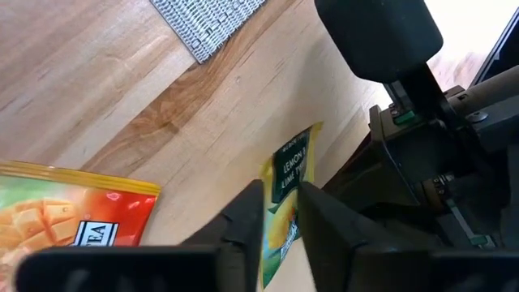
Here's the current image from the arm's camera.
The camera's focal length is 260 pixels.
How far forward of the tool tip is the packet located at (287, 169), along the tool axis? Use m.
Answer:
0.023
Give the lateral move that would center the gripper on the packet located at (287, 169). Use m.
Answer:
right by 0.003
